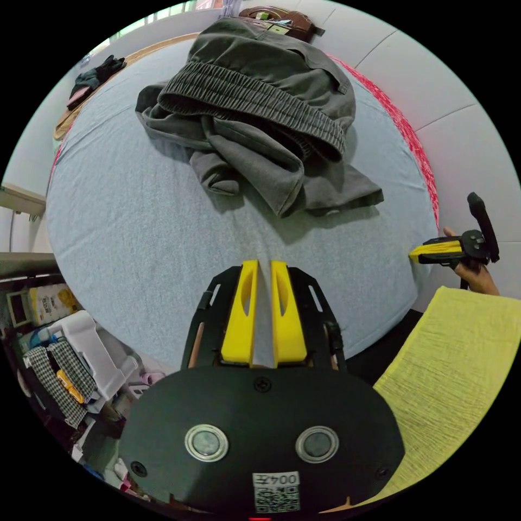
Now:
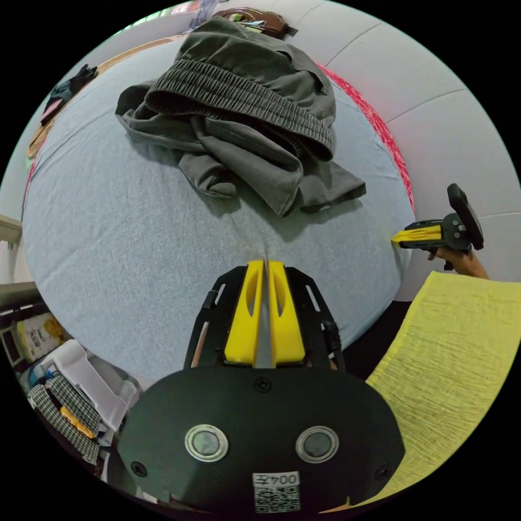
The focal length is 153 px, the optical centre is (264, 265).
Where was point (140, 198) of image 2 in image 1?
[152, 190]
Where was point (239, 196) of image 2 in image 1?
[243, 194]
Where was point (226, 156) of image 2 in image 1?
[229, 154]
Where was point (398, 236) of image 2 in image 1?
[416, 250]
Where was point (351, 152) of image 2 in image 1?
[373, 156]
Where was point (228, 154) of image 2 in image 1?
[231, 153]
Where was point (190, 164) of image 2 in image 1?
[198, 162]
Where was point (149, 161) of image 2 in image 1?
[164, 156]
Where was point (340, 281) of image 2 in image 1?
[342, 291]
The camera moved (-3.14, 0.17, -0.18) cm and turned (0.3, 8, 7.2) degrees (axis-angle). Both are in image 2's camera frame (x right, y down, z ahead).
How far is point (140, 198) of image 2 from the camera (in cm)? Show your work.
In image 1: (152, 190)
Lens distortion: too large to triangulate
Estimated depth ≈ 13.6 cm
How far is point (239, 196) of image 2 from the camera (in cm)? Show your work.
In image 1: (243, 194)
Lens distortion: small
With the camera's turn undone = (243, 194) rotated by (-0.3, -8, -7.2) degrees = (212, 197)
Shift in x = 212 − 239 = -27 px
Pixels from centre = 212 − 264 = -52 px
Depth = (focal length × move right − pixels from centre × move ahead) / shift = (153 × (-3.14) − (-52) × (-0.18)) / (-27) = (-480.42 − 9.36) / (-27) = -489.78 / (-27) = 18.1 cm
